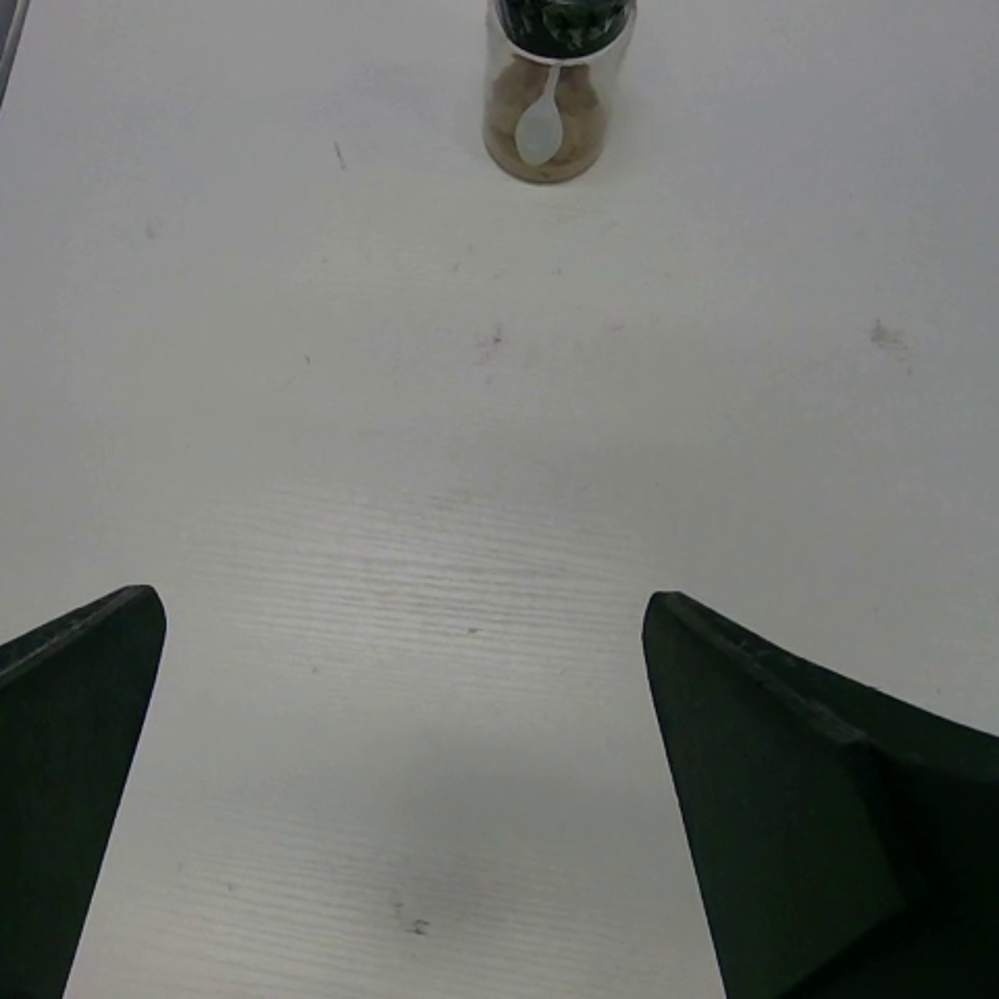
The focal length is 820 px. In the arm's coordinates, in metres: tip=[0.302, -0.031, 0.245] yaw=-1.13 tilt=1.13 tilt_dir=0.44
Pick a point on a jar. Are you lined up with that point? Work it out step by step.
Jar: pixel (554, 50)
Spot straight below the gripper: (428, 673)
Gap right in the image ≈ 0.055 m
Gap up in the image ≈ 0.250 m
Image right, in the arm's axes = (cos(yaw), sin(yaw)) = (cos(-1.13), sin(-1.13)) = (0.427, -0.904)
Image up, in the arm's axes = (-sin(yaw), cos(yaw)) = (0.904, 0.427)
Move = gap right × image right + gap up × image up = 0.055 × (0.427, -0.904) + 0.250 × (0.904, 0.427) = (0.249, 0.057) m
Target = tip + move = (0.302, -0.031) + (0.249, 0.057) = (0.551, 0.026) m
Length of the move = √(0.249² + 0.057²) = 0.255 m
Lined up (within 0.02 m)? 0.255 ≥ 0.02, so no
